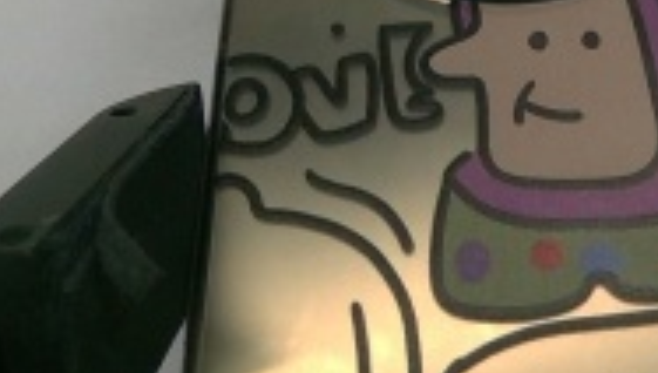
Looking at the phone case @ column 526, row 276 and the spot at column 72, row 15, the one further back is the spot at column 72, row 15.
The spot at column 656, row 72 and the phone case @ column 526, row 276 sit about 2.8cm from each other.
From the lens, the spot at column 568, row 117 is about 8.1cm away.
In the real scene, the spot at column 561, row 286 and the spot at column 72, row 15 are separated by 11.8cm, point to point.
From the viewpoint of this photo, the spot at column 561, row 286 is 7.6cm away.
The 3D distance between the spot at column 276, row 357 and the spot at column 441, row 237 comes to 2.0cm.
